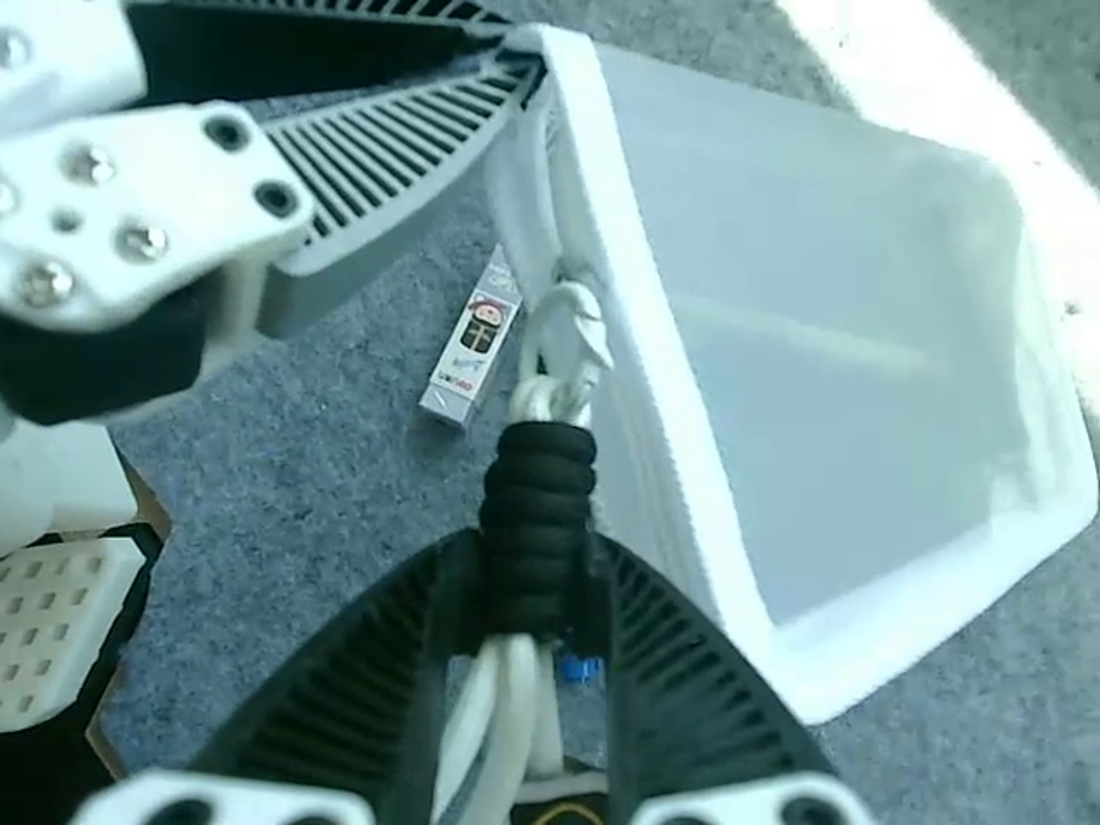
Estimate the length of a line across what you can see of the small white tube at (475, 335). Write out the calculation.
Physical size: about 1.6 cm
Endpoints: (456, 326), (501, 347)
Size in the image = sqrt((501 - 456)^2 + (347 - 326)^2) = 50 px
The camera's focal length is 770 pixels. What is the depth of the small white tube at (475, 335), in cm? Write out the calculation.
Distance = focal length * physical size / size in the image = 770 * 1.6 / 50 = 24.6 cm
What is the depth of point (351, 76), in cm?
13.0
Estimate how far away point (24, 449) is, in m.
0.177
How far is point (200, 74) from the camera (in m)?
0.117
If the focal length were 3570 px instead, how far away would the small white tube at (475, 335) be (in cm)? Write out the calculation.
Distance = focal length * physical size / size in the image = 3570 * 1.6 / 50 = 114.2 cm
